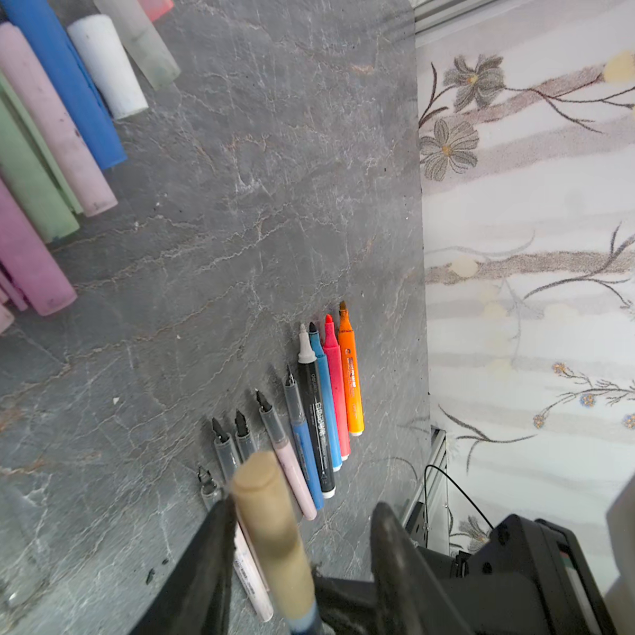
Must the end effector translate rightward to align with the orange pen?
Yes.

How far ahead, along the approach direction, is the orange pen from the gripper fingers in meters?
Approx. 0.215 metres.

